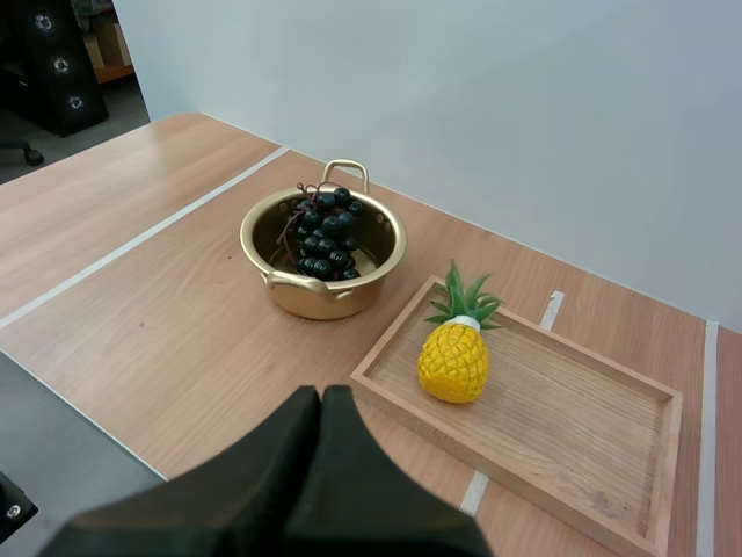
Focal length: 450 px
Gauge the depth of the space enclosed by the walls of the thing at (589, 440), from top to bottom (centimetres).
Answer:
approximately 1.6 centimeters
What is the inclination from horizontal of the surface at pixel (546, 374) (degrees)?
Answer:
approximately 1 degree
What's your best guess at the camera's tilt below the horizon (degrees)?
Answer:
approximately 44 degrees
